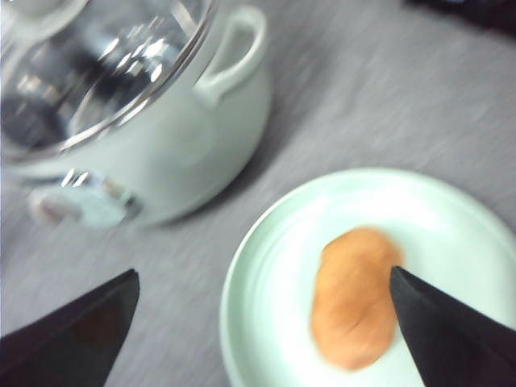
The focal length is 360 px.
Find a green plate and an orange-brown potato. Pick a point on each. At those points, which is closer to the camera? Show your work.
Green plate: pixel (455, 245), depth ≈ 25.2 cm
Orange-brown potato: pixel (353, 314), depth ≈ 20.6 cm
Depths: 20.6 < 25.2
Closer: orange-brown potato
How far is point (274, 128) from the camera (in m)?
0.363
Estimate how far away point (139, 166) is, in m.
0.258
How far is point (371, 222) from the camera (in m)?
0.282
